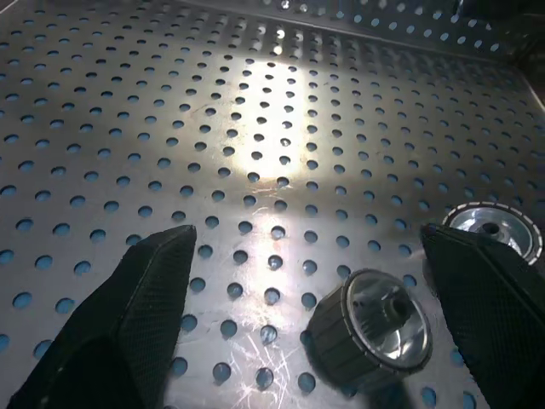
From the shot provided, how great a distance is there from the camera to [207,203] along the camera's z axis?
158mm

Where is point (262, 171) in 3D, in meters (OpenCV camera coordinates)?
(-0.004, -0.018, 0.175)

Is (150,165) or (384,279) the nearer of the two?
(384,279)

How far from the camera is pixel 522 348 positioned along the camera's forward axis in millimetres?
62

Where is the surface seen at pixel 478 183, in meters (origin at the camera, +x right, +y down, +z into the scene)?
(0.121, -0.013, 0.194)

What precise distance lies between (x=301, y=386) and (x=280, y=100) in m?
0.163

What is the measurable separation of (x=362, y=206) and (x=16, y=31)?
24.9 centimetres

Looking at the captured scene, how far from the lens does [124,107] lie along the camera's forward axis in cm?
19.0

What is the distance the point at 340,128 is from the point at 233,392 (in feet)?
0.511

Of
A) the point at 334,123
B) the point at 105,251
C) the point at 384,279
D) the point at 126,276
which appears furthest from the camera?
the point at 334,123

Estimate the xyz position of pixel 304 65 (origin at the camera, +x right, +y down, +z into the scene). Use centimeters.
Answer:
(2.4, -10.2, 24.2)

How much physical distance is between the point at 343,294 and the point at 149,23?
244mm

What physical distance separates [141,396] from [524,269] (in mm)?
82

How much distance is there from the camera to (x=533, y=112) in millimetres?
250

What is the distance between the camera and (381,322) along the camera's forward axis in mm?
107

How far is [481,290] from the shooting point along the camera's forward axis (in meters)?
0.072

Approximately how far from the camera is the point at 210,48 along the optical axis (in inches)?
9.38

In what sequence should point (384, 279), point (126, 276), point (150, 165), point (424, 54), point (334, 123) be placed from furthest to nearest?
point (424, 54) > point (334, 123) > point (150, 165) > point (384, 279) > point (126, 276)

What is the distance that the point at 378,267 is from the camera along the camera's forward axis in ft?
0.493

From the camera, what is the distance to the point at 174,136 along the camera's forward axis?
7.16 inches

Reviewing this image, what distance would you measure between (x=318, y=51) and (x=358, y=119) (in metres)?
0.078

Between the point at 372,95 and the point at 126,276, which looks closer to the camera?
the point at 126,276

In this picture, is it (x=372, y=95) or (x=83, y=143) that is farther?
(x=372, y=95)
